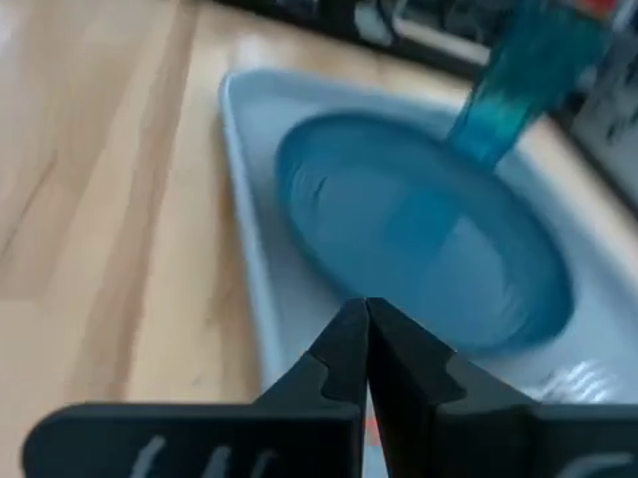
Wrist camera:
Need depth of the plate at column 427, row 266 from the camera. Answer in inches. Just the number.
12.7

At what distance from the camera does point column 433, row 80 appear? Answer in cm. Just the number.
61.3

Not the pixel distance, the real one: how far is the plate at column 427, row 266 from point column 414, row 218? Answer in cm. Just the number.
5.2

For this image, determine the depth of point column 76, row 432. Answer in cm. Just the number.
3.7

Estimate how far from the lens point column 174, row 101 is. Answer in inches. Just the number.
14.4

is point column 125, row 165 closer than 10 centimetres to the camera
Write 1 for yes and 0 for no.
0

